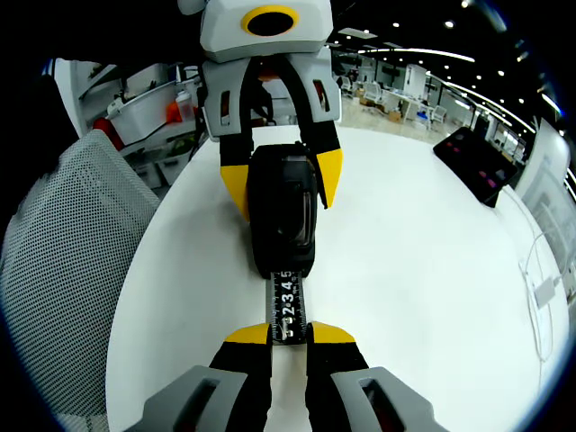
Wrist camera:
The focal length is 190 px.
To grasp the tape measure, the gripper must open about 2.2 cm.
